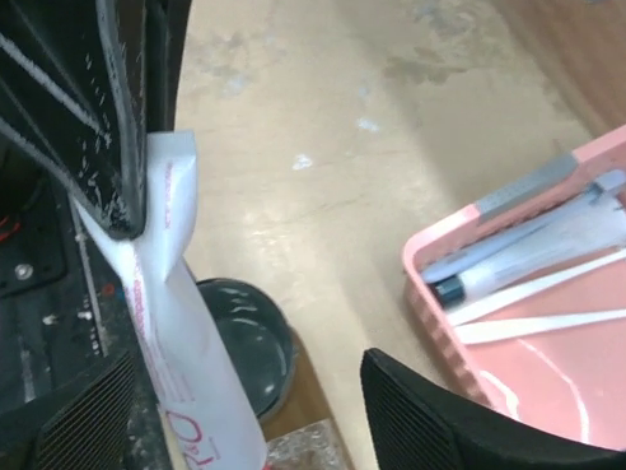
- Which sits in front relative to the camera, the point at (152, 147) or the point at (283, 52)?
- The point at (152, 147)
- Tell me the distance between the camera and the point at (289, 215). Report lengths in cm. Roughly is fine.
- About 48cm
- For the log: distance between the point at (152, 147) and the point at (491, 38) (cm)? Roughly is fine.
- About 47cm
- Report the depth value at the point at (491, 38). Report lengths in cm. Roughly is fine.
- About 54cm
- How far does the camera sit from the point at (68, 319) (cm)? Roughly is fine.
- About 45cm
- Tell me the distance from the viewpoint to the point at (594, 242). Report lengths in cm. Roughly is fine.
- About 45cm
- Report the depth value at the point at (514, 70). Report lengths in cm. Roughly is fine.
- About 53cm
